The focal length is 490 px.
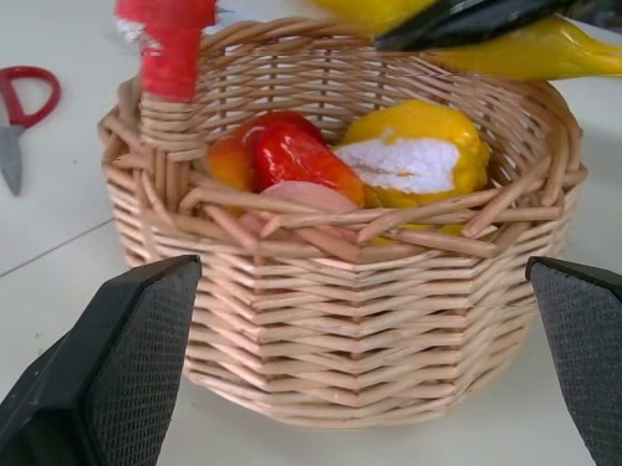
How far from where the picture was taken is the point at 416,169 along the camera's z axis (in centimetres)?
24.4

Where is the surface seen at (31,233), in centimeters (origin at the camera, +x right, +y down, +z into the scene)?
(-15.7, 0.0, 27.7)

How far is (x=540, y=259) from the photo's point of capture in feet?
0.329

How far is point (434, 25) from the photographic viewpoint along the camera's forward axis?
168 millimetres

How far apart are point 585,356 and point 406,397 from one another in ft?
0.372

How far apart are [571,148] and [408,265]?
2.97 inches

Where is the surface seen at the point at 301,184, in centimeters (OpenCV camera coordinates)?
(-0.4, -2.1, 21.3)

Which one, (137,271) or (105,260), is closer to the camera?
(137,271)

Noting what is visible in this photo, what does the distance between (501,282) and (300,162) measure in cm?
10.6

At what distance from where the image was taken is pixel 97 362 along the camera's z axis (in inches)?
2.46

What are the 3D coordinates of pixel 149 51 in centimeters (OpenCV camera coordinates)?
(-4.2, -4.7, 12.8)

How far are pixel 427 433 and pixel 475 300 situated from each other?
70mm

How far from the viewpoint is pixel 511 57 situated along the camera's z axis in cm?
18.3

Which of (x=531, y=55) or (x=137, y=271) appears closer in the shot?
(x=137, y=271)

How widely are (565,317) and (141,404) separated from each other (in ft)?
0.243

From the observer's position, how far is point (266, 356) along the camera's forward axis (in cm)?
16.9

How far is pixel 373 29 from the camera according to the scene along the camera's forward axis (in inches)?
7.59

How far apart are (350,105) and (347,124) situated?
0.012 m

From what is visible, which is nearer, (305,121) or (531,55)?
(531,55)

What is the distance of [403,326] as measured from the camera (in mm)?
162

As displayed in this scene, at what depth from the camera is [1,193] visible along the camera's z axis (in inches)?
11.95

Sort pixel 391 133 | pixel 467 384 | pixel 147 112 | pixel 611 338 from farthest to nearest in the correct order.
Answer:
1. pixel 391 133
2. pixel 467 384
3. pixel 147 112
4. pixel 611 338

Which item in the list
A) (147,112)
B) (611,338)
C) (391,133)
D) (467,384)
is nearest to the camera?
(611,338)
